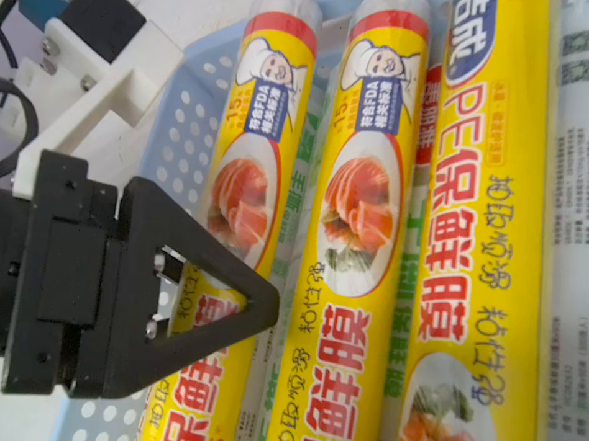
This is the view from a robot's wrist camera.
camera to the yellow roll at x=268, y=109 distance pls 21 cm.
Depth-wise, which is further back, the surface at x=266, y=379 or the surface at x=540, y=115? The surface at x=266, y=379.
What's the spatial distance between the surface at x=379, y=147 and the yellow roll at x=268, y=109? 6 cm.
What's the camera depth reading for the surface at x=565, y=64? 20 cm.
